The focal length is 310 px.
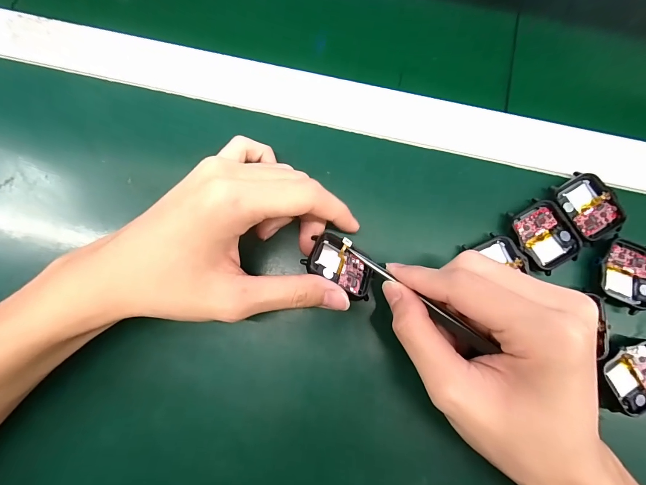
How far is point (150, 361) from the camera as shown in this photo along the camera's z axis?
0.205m

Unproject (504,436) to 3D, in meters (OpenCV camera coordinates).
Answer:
(0.085, 0.091, 0.148)

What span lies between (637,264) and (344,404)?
221 millimetres

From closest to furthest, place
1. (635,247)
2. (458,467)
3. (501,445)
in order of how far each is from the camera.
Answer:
(501,445) < (458,467) < (635,247)

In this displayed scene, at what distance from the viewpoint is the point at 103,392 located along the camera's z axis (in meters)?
0.200

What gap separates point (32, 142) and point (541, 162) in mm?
766

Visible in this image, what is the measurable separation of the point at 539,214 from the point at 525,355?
125 millimetres

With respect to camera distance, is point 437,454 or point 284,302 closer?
point 284,302

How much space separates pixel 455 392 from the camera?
0.158m

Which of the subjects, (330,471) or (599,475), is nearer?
(599,475)

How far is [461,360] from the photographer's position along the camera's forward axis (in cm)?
16.1

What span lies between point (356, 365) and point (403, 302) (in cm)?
6.8

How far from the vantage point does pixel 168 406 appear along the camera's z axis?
20.7 cm

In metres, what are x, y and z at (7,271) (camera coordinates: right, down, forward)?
(-0.223, 0.021, 0.222)

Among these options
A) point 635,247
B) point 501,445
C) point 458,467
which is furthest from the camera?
point 635,247

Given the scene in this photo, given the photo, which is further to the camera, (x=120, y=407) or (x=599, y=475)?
(x=120, y=407)

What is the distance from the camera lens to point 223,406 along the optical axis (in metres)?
0.210

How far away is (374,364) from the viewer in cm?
22.2

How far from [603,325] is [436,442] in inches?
5.21

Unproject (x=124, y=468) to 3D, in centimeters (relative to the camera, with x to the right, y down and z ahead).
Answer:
(-12.8, 14.6, 20.2)

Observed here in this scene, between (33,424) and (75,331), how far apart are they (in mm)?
89

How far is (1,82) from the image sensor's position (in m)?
0.475

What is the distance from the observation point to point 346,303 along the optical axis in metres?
0.185
